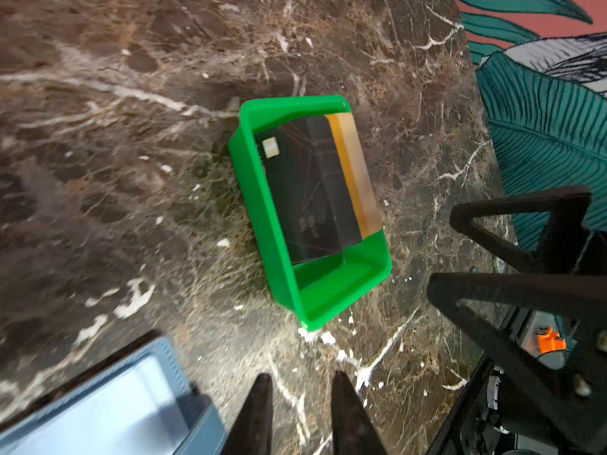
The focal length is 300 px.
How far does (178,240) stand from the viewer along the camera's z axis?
0.177 metres

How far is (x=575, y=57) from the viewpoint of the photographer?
1.491ft

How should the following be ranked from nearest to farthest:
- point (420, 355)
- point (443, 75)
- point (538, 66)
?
1. point (420, 355)
2. point (443, 75)
3. point (538, 66)

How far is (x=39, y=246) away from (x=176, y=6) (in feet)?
0.511

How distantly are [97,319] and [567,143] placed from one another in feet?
2.167

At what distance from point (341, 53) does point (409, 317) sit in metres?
0.254

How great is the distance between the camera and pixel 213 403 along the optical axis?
0.167 meters

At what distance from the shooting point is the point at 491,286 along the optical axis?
137mm

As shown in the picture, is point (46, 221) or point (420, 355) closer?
point (46, 221)

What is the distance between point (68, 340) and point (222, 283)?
79 millimetres

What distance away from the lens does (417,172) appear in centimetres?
34.8

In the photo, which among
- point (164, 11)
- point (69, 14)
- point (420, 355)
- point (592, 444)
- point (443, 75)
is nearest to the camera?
point (592, 444)

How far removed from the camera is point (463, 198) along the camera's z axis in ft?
1.349

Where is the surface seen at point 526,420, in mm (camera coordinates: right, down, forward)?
(247, 200, 344)

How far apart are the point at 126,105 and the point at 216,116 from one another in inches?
2.09

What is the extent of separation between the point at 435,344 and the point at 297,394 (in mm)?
188

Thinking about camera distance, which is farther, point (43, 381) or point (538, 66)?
point (538, 66)

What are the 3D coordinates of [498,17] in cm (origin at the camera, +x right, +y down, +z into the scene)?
(33.1, -33.4, 50.3)

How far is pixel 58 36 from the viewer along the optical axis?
148 mm

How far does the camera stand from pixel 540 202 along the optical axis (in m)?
0.197

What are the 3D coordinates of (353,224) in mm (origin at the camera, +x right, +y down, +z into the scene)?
(35, -2, 210)

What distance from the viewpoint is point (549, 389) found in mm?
130

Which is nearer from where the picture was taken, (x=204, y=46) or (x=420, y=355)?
(x=204, y=46)
